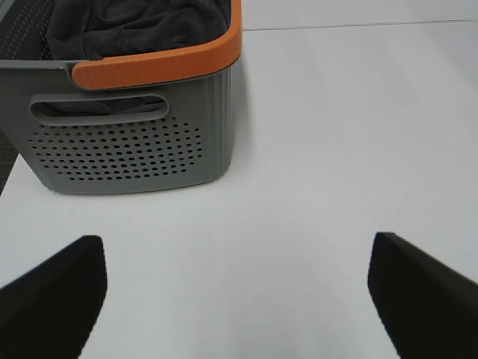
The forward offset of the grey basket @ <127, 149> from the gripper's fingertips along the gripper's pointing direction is 0.26 meters.
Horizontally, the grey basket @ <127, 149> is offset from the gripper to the left.
